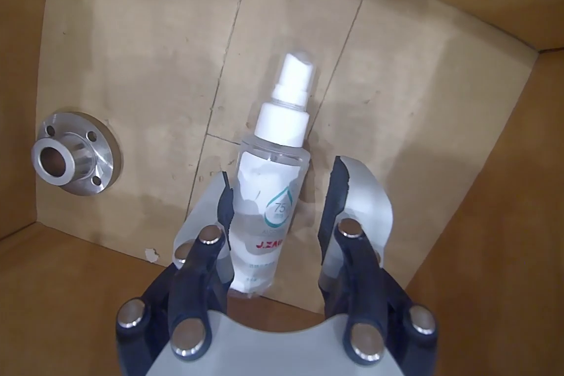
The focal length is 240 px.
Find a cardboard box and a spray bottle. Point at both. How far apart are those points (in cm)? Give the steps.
Cardboard box: pixel (420, 74), depth ≈ 13.3 cm
Spray bottle: pixel (267, 203), depth ≈ 12.1 cm
Gap in the image plane ≈ 11.5 cm
Depth gap = 13.3 - 12.1 = 1.2 cm
Total distance = √(gap in the image plane² + depth gap²) = √(11.5² + 1.2²) = 11.6 cm
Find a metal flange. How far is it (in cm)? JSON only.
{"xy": [71, 159], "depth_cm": 13.6}
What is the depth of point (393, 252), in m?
0.172
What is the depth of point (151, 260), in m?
0.181
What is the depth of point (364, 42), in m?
0.130
